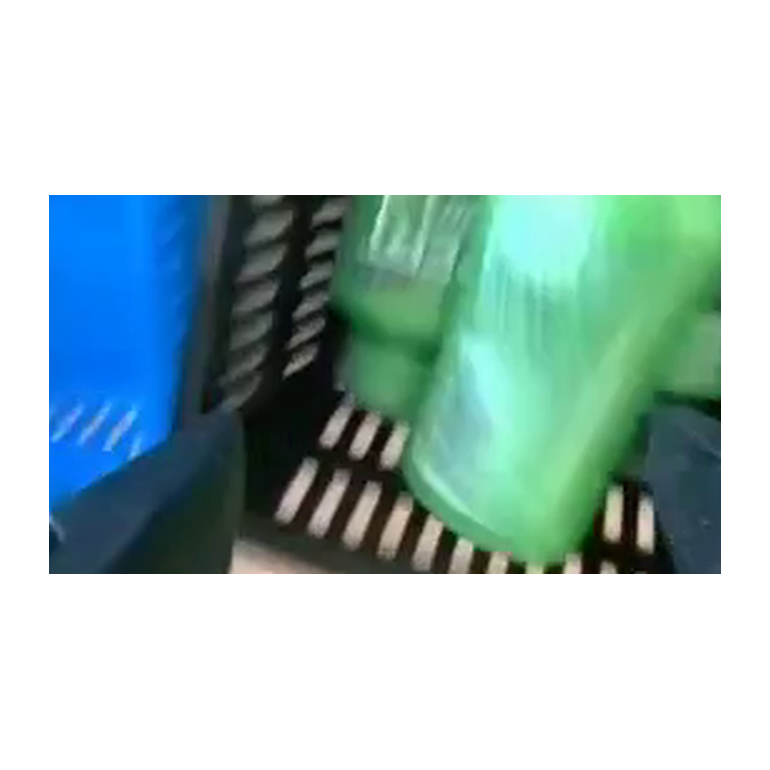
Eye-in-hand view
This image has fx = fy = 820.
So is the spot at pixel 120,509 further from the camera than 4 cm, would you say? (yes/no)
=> yes
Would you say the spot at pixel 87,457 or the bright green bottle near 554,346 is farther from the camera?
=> spot at pixel 87,457
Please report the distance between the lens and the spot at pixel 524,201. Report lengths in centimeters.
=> 12.2
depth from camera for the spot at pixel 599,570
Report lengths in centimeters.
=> 15.4
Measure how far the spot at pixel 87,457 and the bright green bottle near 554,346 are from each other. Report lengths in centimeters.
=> 12.8
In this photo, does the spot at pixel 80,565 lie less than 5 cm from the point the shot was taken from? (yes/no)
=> no
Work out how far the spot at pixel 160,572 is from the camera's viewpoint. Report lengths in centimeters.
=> 7.8
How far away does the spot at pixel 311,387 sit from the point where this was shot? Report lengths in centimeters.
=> 18.2
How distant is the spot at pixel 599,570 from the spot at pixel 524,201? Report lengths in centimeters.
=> 7.2
